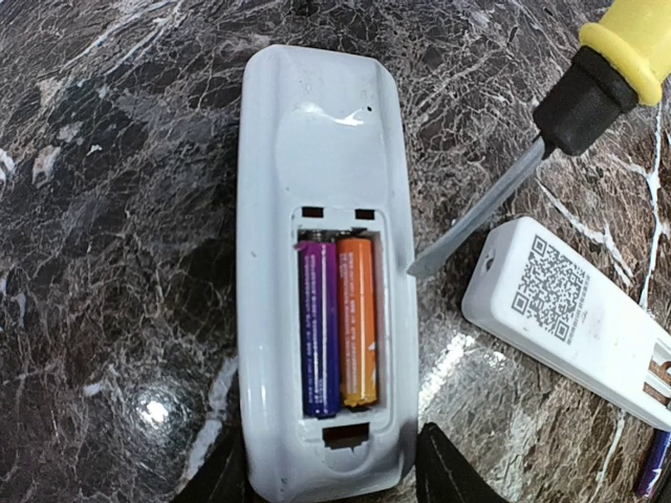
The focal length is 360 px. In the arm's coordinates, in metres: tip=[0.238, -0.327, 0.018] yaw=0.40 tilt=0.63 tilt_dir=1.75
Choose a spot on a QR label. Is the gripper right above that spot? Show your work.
QR label: at (550, 292)
Spot straight below the gripper: (335, 443)
Gap right in the image ≈ 0.065 m
Gap up in the image ≈ 0.041 m
Image right, in the arm's axes = (cos(yaw), sin(yaw)) = (cos(0.40), sin(0.40)) = (0.921, 0.389)
Image up, in the arm's axes = (-sin(yaw), cos(yaw)) = (-0.389, 0.921)
Move = gap right * image right + gap up * image up = 0.065 * (0.921, 0.389) + 0.041 * (-0.389, 0.921) = (0.044, 0.063) m
Goal = tip + move = (0.238, -0.327) + (0.044, 0.063) = (0.282, -0.264) m
Length of the move = sqrt(0.044^2 + 0.063^2) = 0.077 m
Lined up (within 0.02 m)? 0.077 >= 0.02, so no
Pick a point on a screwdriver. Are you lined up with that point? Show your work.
Screwdriver: at (567, 115)
Spot straight below the gripper: (335, 443)
Gap right in the image ≈ 0.033 m
Gap up in the image ≈ 0.068 m
Image right, in the arm's axes = (cos(yaw), sin(yaw)) = (cos(0.40), sin(0.40)) = (0.921, 0.389)
Image up, in the arm's axes = (-sin(yaw), cos(yaw)) = (-0.389, 0.921)
Move = gap right * image right + gap up * image up = 0.033 * (0.921, 0.389) + 0.068 * (-0.389, 0.921) = (0.004, 0.075) m
Goal = tip + move = (0.238, -0.327) + (0.004, 0.075) = (0.242, -0.252) m
Length of the move = sqrt(0.004^2 + 0.075^2) = 0.075 m
Lined up (within 0.02 m)? 0.075 >= 0.02, so no
